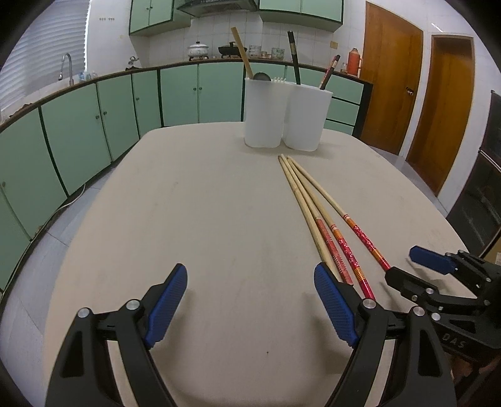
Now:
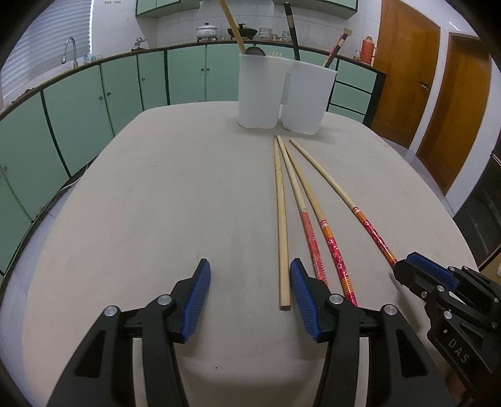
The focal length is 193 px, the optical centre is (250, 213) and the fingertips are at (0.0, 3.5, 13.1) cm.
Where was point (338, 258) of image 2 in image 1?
[352, 259]
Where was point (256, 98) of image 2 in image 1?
[262, 120]
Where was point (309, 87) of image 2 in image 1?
[309, 109]
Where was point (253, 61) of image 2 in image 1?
[259, 86]
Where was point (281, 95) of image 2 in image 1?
[284, 116]
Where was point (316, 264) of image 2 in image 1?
[340, 268]
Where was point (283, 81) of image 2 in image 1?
[285, 104]
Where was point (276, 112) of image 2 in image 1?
[280, 132]
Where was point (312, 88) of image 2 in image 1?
[312, 109]
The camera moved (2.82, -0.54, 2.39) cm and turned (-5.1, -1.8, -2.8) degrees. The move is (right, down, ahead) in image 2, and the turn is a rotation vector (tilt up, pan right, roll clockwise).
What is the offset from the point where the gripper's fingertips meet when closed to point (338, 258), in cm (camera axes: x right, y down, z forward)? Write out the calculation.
Match in image 1: (352, 259)
Lens distortion: too large to triangulate
Depth ≈ 13.2 cm
Right of the camera ≈ 6.6 cm
Down from the camera ≈ 3.4 cm
From the fingertips = (right, down, depth) − fingertips = (6.6, 3.4, 13.2) − (0.0, 3.5, 13.1) = (6.6, -0.1, 0.1) cm
Would the fingertips close on that exact spot? no
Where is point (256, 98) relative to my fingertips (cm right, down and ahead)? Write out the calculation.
Match in image 1: (262, 120)
Lens distortion: too large to triangulate
Depth ≈ 25.1 cm
Right of the camera ≈ 0.9 cm
Down from the camera ≈ -17.1 cm
From the fingertips = (right, down, depth) − fingertips = (0.9, -17.1, 25.1) − (0.0, 3.5, 13.1) = (0.9, -20.6, 12.0) cm
Would the fingertips close on that exact spot? no
